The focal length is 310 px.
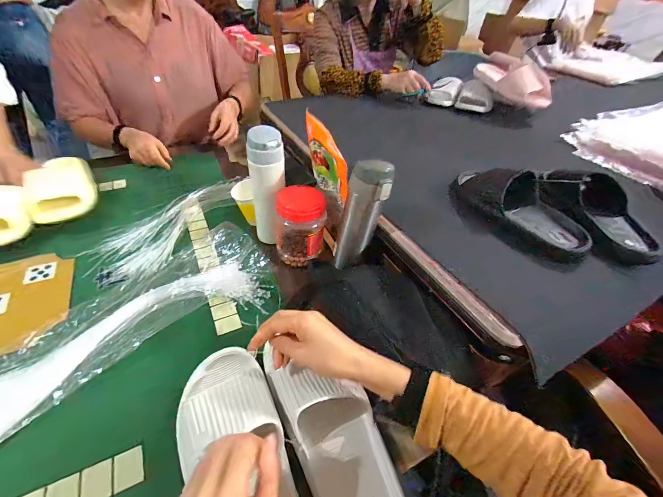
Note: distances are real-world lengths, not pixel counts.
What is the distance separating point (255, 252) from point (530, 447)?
0.439 m

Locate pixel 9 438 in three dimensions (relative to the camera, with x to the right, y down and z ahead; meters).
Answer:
(-0.371, 0.219, 0.356)

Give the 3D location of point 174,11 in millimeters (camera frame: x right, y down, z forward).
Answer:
(-419, -633, 824)

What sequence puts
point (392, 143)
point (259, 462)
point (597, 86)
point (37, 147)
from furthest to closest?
point (37, 147)
point (597, 86)
point (392, 143)
point (259, 462)

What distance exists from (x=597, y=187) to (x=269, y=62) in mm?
1914

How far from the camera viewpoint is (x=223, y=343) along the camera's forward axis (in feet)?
1.609

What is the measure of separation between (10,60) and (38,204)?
1151mm

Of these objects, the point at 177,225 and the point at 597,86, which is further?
the point at 597,86

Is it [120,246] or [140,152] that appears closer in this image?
[120,246]

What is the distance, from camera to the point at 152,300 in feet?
1.584

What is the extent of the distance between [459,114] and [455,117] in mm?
15

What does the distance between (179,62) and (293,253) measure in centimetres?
70.2

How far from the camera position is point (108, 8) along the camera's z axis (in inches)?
30.12

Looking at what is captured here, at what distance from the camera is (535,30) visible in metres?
1.282

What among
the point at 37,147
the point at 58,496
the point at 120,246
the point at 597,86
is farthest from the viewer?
the point at 37,147

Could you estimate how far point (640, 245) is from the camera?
494 mm

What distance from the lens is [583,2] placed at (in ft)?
4.045

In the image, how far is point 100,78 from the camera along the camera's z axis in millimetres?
824

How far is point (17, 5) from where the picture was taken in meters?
1.162

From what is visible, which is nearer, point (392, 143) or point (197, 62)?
point (197, 62)

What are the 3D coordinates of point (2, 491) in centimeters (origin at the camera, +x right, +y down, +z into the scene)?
(-35.4, 26.2, 33.2)

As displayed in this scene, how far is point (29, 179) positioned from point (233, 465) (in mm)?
694

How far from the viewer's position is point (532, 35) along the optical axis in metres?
1.297
